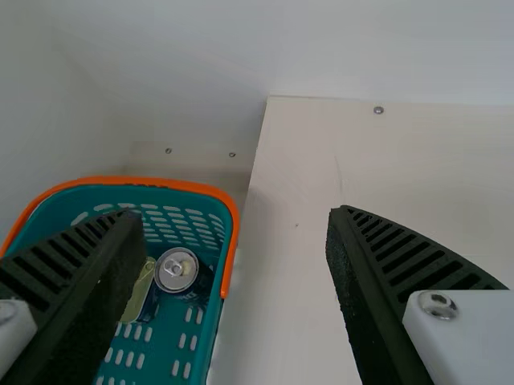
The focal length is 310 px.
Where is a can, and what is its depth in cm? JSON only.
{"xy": [177, 270], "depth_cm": 37.0}
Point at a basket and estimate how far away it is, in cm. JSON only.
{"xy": [231, 212], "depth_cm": 34.9}
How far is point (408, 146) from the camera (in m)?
0.430
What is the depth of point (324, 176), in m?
0.424
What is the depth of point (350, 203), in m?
0.401
